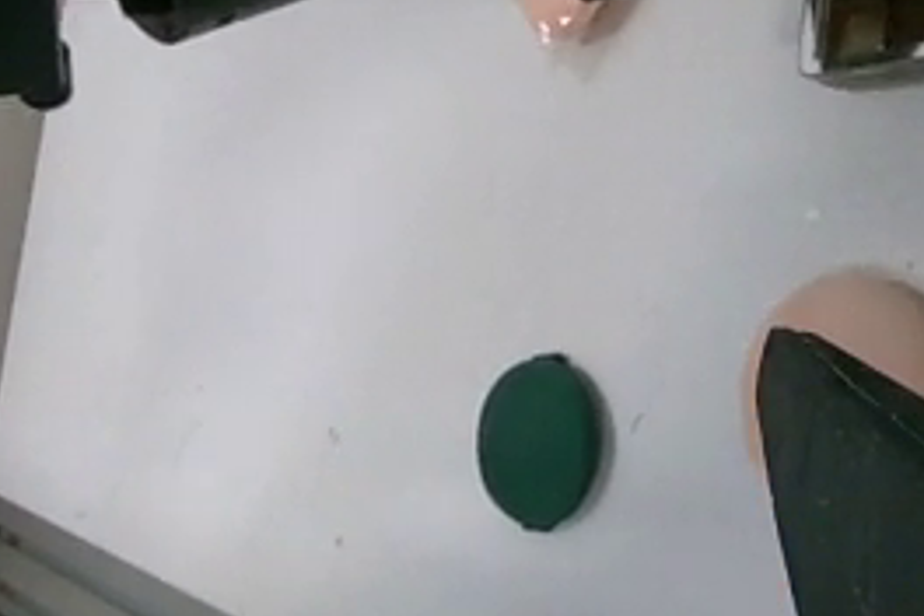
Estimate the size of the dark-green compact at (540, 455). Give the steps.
Real size ~ 5.4 cm
Edges: (540, 355), (540, 530)
Apparent size = 530 - 355 = 175 px
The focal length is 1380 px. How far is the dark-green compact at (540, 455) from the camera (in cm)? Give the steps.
Distance from the camera = focal length * real size / apparent size = 1380 * 5.4 / 175 = 42.6 cm
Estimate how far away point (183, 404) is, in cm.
64.1
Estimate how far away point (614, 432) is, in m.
0.409
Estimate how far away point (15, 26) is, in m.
0.226
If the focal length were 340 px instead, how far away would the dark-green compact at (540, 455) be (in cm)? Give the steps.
Distance from the camera = focal length * real size / apparent size = 340 * 5.4 / 175 = 10.5 cm
